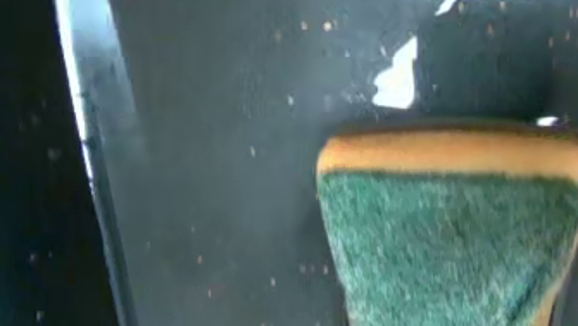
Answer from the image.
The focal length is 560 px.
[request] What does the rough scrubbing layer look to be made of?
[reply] It looks like coarse synthetic fibre.
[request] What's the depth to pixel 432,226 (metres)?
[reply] Around 0.105 m.
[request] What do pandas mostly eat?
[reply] Bamboo
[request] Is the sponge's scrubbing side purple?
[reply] No, it's green.
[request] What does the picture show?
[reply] A green and orange-yellow sponge rests on a dark, shiny surface scattered with small crumbs and white glints.
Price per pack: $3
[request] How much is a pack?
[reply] $3
